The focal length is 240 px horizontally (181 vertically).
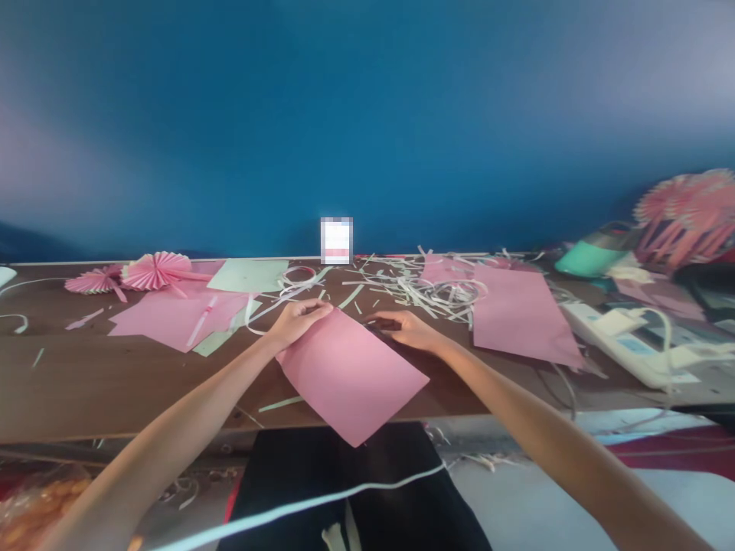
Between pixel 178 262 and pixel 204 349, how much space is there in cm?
33.4

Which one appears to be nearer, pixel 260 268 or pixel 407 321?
pixel 407 321

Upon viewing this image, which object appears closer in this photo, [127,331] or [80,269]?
[127,331]

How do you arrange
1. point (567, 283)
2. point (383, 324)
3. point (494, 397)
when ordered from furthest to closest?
point (567, 283)
point (383, 324)
point (494, 397)

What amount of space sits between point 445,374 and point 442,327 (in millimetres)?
108

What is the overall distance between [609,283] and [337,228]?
684mm

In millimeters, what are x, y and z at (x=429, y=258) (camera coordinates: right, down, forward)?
(167, -65, 714)

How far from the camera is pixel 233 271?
1.850 ft

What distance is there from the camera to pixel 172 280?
1.624 ft

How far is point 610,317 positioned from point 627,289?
24.7 centimetres

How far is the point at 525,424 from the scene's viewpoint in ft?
1.069

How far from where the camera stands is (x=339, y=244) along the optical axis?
0.597m

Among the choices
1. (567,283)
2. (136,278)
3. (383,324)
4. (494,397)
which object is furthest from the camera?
(567,283)

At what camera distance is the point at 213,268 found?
22.47 inches

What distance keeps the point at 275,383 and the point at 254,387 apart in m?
0.030

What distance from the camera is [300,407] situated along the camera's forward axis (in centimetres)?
31.6

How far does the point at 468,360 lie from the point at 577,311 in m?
0.312

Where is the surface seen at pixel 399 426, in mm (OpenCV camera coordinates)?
(53, 359, 447)

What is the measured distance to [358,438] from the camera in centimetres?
31.0

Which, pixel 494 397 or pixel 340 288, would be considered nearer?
pixel 494 397

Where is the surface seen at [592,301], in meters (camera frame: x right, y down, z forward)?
(0.488, 0.076, 0.624)

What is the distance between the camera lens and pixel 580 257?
2.264 ft

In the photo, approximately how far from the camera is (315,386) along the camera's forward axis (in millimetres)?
324
